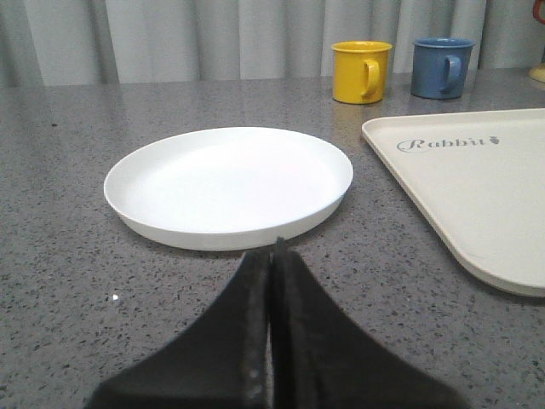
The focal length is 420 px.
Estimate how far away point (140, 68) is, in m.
0.686
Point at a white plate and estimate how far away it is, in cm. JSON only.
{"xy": [224, 187], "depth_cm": 33.6}
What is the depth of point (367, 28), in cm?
70.9
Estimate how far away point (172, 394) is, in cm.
5.5
